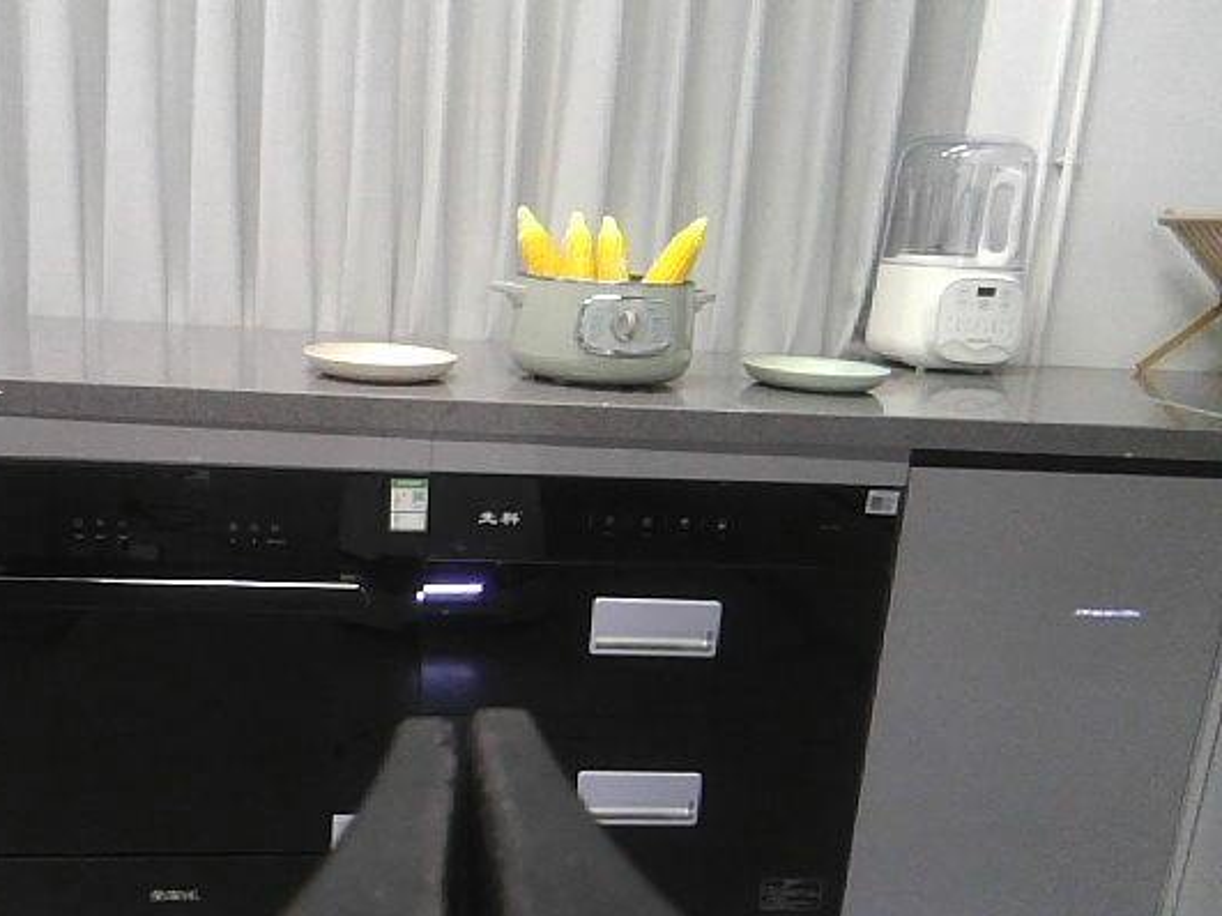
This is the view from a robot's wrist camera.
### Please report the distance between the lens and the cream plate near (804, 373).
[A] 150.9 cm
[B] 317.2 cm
A

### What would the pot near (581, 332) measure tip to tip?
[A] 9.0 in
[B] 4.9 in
A

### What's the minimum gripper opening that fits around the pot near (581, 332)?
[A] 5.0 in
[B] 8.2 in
A

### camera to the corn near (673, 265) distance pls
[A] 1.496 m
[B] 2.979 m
A

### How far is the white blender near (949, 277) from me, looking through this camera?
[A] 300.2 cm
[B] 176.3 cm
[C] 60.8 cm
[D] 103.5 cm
B

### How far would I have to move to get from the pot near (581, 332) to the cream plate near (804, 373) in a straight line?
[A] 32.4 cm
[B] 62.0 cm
A

